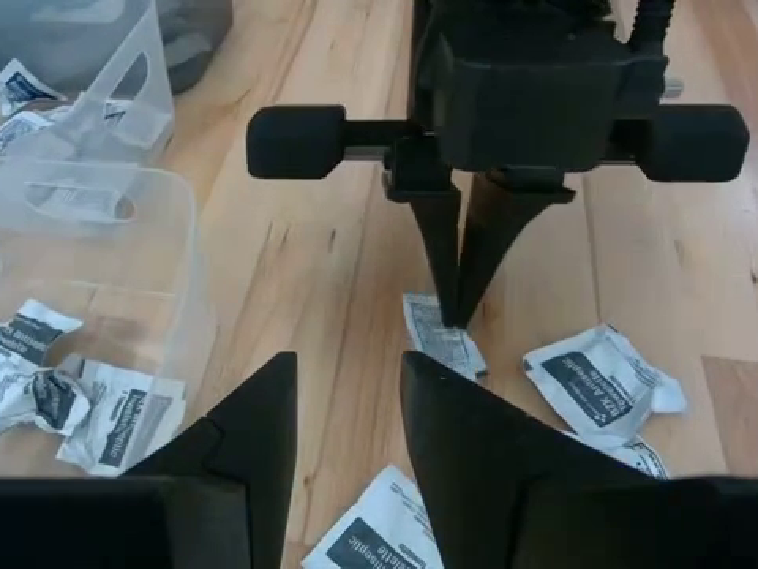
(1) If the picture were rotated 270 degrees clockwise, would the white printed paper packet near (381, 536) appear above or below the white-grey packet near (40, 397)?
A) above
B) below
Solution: A
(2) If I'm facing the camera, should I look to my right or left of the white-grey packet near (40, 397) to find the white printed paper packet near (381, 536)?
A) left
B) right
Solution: A
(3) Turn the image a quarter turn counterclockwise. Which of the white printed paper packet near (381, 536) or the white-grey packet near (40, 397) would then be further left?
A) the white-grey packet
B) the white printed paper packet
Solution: A
